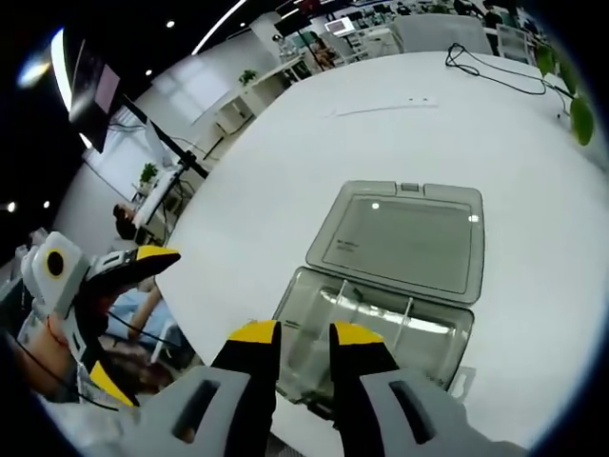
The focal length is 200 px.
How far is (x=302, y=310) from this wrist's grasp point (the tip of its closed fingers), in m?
0.07

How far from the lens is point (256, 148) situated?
55.6 cm

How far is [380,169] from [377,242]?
0.428ft

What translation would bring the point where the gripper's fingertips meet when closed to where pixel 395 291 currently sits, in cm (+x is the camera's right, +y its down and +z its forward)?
(6.4, -1.8, 1.2)

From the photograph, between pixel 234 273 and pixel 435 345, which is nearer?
pixel 435 345

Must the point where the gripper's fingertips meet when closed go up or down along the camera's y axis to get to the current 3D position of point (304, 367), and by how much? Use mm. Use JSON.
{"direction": "down", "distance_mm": 75}

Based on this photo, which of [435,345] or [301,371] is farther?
[301,371]

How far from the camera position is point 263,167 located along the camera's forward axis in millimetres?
453

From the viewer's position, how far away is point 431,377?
0.362 feet

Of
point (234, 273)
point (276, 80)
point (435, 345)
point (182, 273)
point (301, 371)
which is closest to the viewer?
point (435, 345)

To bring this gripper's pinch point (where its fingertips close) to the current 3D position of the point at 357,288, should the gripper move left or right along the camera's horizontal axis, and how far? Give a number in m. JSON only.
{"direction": "right", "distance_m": 0.041}

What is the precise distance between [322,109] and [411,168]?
0.38 m

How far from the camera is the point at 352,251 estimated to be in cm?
19.1

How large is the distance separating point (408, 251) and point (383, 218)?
4.7 cm

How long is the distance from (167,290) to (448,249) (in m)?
0.56

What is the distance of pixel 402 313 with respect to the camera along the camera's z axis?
157 millimetres

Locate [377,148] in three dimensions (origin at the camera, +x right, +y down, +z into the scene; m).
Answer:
(0.116, -0.137, 0.289)

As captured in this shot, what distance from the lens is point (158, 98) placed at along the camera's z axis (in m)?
2.98

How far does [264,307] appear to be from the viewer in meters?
0.24

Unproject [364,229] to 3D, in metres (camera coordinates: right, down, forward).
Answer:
(0.061, -0.004, 0.198)

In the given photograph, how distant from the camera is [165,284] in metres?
0.44

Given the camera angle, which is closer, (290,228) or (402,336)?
(402,336)

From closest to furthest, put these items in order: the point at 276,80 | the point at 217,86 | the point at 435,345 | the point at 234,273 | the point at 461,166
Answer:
1. the point at 435,345
2. the point at 461,166
3. the point at 234,273
4. the point at 276,80
5. the point at 217,86

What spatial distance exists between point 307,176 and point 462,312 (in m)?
0.30

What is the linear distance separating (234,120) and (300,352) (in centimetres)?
491.0

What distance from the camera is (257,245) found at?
312 mm

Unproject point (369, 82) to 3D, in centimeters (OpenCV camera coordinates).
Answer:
(19.7, -46.1, 46.4)
